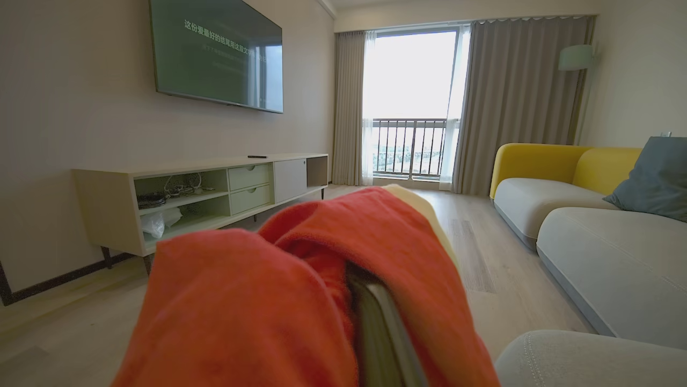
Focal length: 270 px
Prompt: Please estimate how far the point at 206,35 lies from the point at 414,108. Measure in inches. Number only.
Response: 107.7

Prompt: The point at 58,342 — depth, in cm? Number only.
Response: 84.0

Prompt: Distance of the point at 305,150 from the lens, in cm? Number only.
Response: 313.3

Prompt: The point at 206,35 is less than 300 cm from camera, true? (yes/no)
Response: yes

